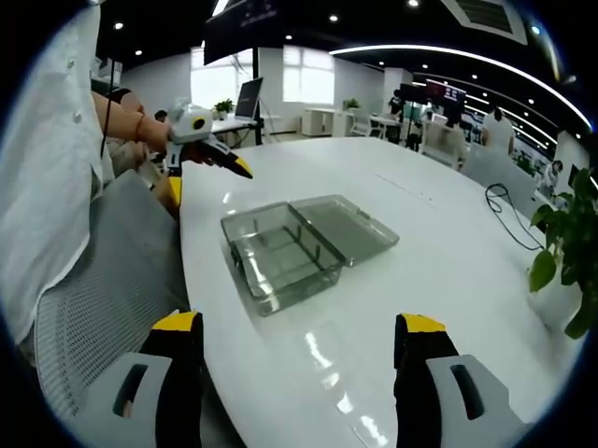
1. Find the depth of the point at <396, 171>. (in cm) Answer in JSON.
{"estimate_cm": 63.0}
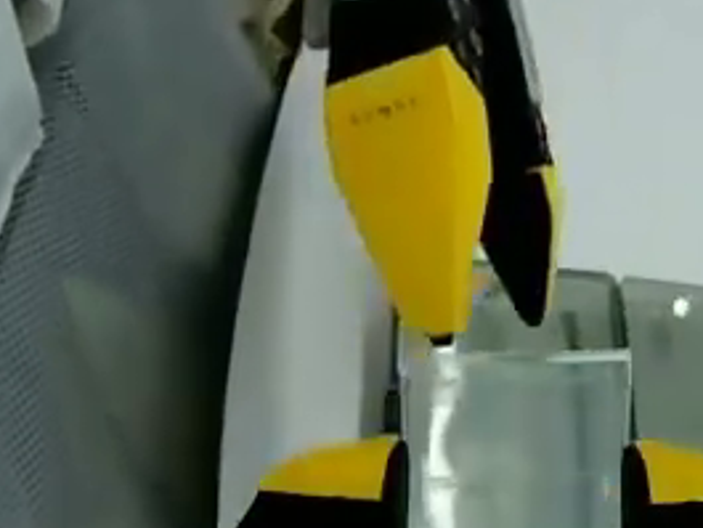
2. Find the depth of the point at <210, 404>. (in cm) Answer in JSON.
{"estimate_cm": 28.3}
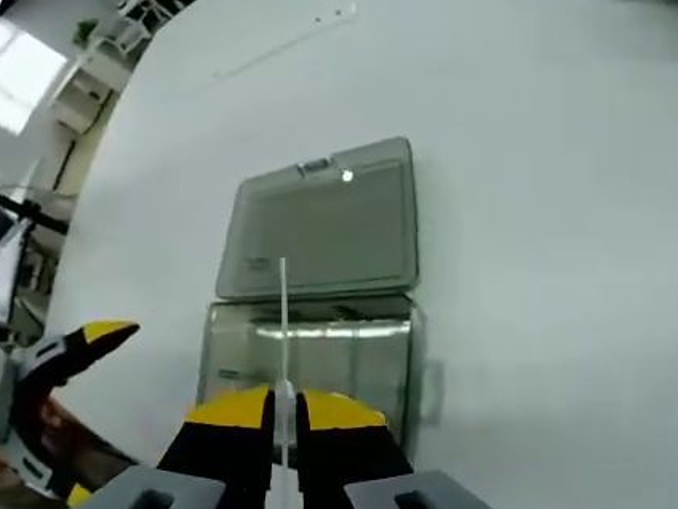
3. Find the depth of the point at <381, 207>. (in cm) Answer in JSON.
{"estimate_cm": 23.9}
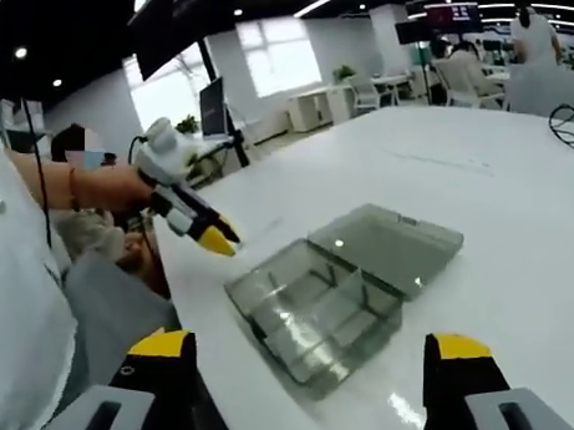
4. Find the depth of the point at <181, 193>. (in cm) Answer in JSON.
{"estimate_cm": 36.7}
